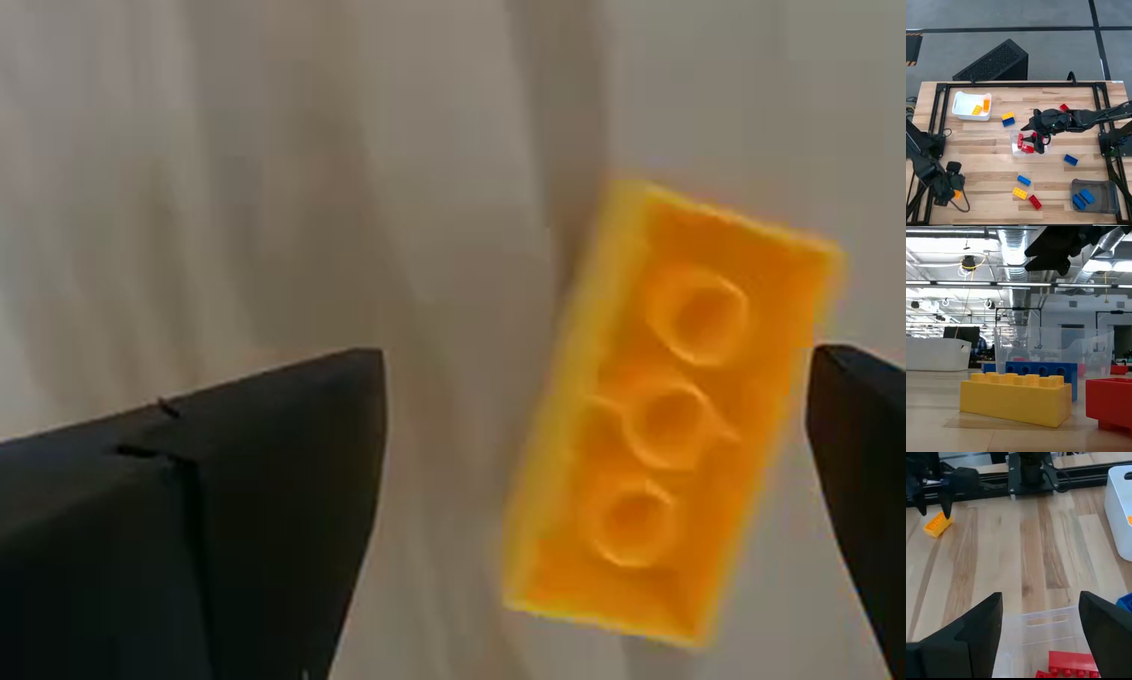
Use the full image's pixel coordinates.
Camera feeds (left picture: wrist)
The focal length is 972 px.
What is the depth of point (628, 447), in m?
0.136
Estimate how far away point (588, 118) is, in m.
0.151
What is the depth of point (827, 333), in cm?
16.4
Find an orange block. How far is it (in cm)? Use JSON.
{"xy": [667, 411], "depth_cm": 13.7}
